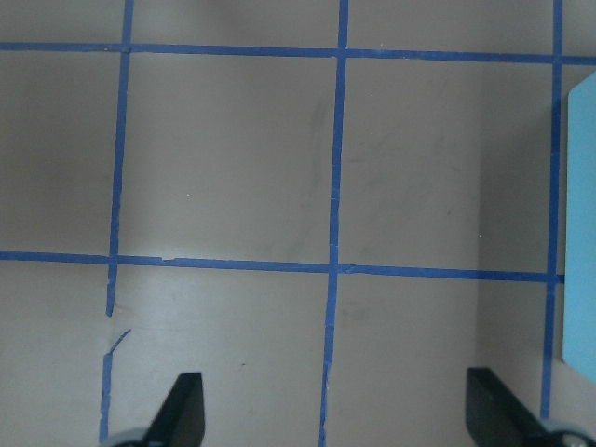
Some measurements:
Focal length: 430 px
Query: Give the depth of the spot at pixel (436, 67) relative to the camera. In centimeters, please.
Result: From the viewpoint of this photo, the spot at pixel (436, 67) is 47.8 cm away.
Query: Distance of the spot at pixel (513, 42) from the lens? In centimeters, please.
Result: The estimated depth of the spot at pixel (513, 42) from the camera is 47.6 cm.
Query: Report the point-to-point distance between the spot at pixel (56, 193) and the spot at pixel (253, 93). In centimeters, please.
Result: Measured in 3D, the distance from the spot at pixel (56, 193) to the spot at pixel (253, 93) is 25.2 cm.
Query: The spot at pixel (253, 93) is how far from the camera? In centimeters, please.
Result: The z-distance from the camera to the spot at pixel (253, 93) is 48.4 cm.
